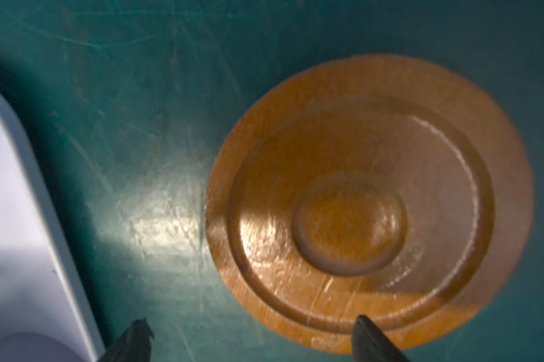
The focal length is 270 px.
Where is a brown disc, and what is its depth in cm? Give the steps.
Position in the image: (370, 198)
Opposite edges: (206, 217), (532, 188)
Apparent size = sqrt((532 - 206)**2 + (217 - 188)**2) = 327 px
Physical size ~ 11.0 cm
Distance = focal length * physical size / apparent size = 270 * 11.0 / 327 = 9.1 cm
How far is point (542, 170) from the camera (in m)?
0.092
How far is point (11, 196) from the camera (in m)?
0.129
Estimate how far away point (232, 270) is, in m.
0.114
